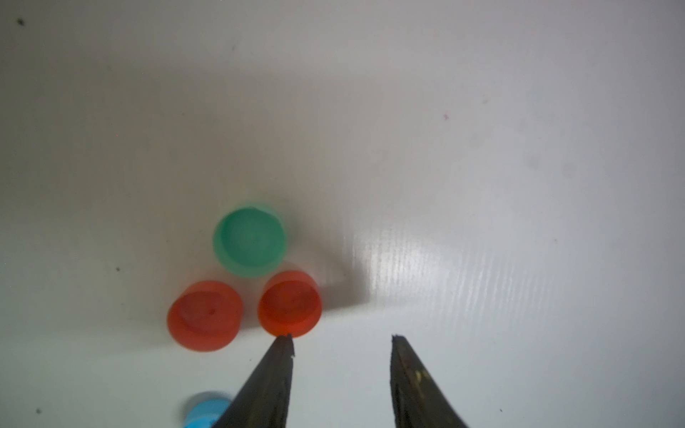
[request] Would the test x < width / 2 evaluate to true for the blue cap near column 204, row 412?
[reply] yes
[request] With scissors working down from the picture's top, which of the blue cap near column 204, row 412 or the green cap near column 250, row 241 do they reach first?
[reply] the green cap
